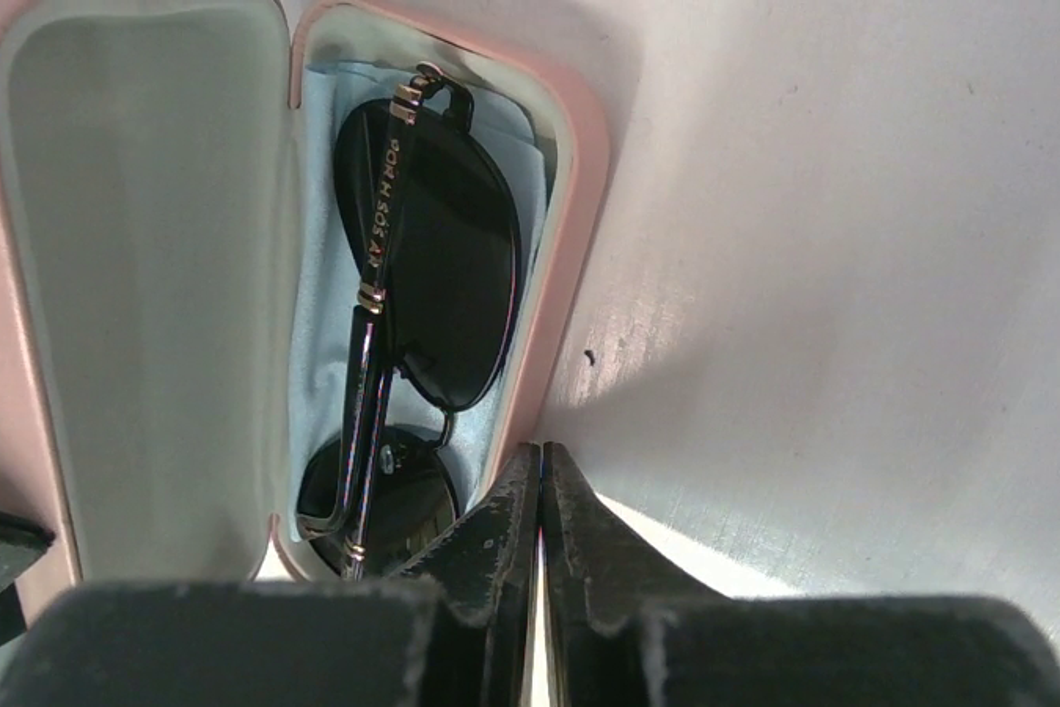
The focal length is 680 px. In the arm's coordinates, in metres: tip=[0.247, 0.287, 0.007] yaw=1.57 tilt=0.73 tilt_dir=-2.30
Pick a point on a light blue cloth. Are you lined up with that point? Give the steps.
Light blue cloth: at (339, 85)
Going straight down, the gripper lands at: (546, 449)
Offset right in the picture ≈ -0.038 m
Offset up in the picture ≈ 0.075 m
Picture right, in the arm's axes = (cos(yaw), sin(yaw)) = (cos(1.57), sin(1.57)) = (0.001, 1.000)
Picture up, in the arm's axes = (-sin(yaw), cos(yaw)) = (-1.000, 0.001)
Move = offset right × picture right + offset up × picture up = -0.038 × (0.001, 1.000) + 0.075 × (-1.000, 0.001) = (-0.075, -0.038) m
Target = tip + move = (0.247, 0.287) + (-0.075, -0.038) = (0.172, 0.249) m
Length of the move = √((-0.075)² + (-0.038)²) = 0.084 m
Lined up (within 0.02 m)? 0.084 ≥ 0.02, so no
